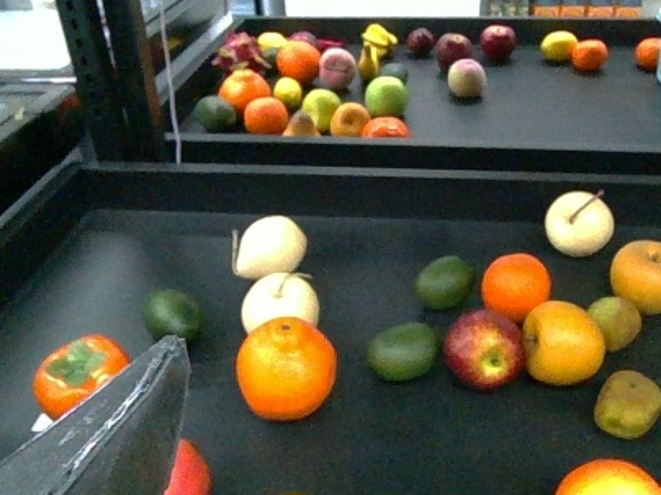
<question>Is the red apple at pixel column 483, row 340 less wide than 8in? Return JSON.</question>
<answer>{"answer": true}</answer>
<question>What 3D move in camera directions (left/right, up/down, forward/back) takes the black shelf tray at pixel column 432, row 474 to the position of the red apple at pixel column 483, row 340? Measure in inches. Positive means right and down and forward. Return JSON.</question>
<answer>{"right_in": 2.2, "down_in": -4.3, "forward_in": 2.9}</answer>
